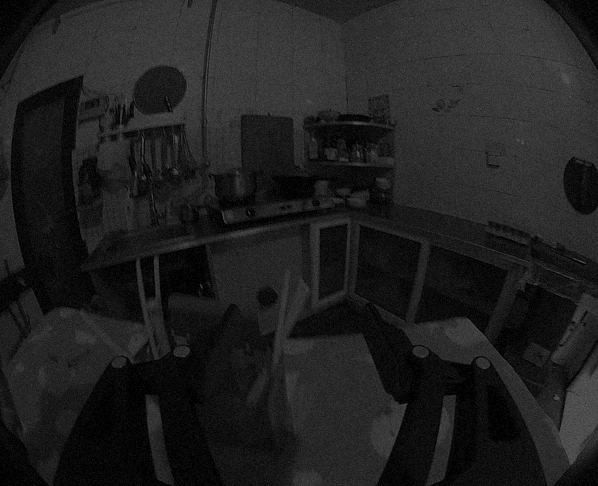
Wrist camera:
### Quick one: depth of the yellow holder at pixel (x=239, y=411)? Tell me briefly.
Around 0.151 m.

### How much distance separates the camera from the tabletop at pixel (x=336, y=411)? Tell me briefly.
Roughly 0.241 m.

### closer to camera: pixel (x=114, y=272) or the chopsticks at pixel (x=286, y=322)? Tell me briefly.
Should be the chopsticks at pixel (x=286, y=322).

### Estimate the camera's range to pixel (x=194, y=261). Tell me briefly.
Close to 1.072 m.

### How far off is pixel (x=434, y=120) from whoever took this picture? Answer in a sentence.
It's about 1.286 m away.

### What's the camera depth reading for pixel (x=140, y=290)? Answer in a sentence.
Its depth is about 0.197 m.

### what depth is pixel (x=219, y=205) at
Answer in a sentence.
The depth is 1.188 m.

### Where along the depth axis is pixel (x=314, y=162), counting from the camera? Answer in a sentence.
I'd say 1.735 m.

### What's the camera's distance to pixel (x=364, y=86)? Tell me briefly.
1.684 m or so.

